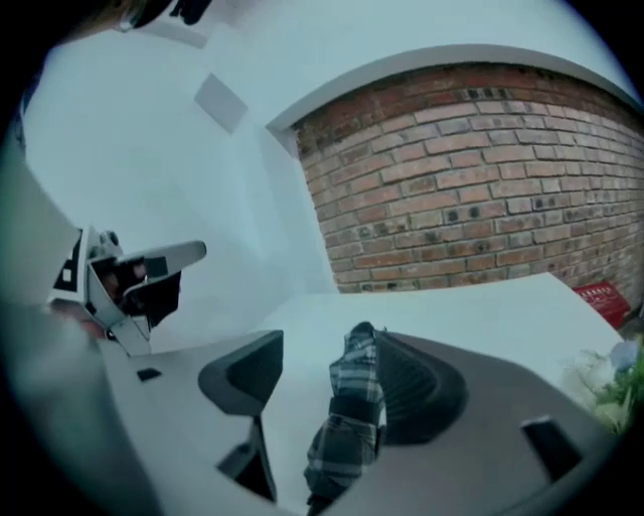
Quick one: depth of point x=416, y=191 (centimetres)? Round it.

45

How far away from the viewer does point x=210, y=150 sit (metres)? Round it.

0.42

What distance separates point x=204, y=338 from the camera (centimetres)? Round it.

36

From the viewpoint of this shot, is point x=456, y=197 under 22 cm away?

No

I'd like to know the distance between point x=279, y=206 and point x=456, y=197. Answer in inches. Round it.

24

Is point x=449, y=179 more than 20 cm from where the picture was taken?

Yes

